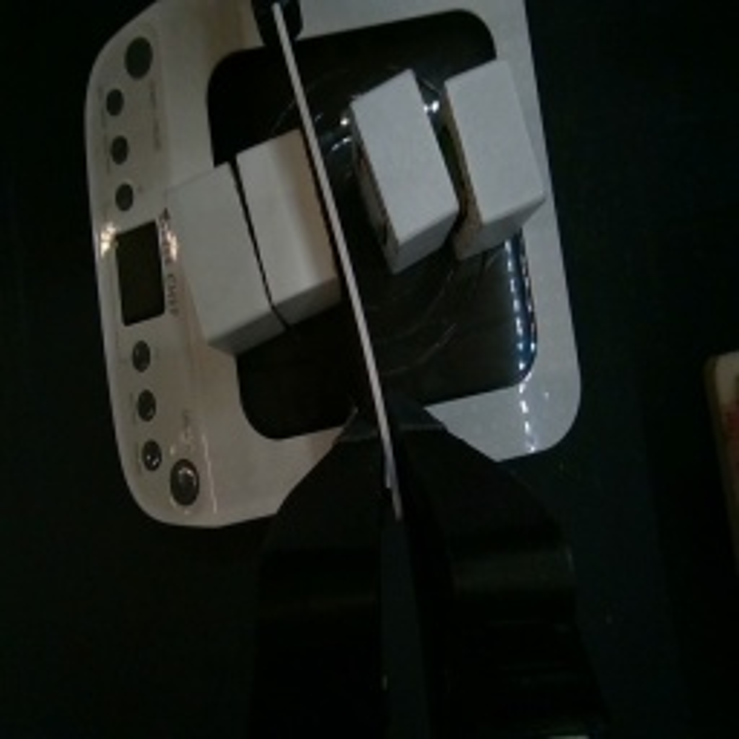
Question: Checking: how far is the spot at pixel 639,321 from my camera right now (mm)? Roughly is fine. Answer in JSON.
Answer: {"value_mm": 204}

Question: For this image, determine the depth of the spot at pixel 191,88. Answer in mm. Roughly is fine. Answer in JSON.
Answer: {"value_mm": 178}

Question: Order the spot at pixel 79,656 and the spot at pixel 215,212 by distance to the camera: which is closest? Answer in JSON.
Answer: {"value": "spot at pixel 215,212"}

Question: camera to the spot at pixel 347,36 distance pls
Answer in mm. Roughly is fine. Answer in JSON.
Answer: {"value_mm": 186}

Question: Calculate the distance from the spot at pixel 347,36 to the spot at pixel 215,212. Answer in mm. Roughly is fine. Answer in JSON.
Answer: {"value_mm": 88}

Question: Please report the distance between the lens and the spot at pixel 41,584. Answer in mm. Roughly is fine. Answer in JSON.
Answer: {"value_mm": 180}

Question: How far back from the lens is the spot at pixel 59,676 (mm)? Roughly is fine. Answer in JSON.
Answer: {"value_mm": 178}

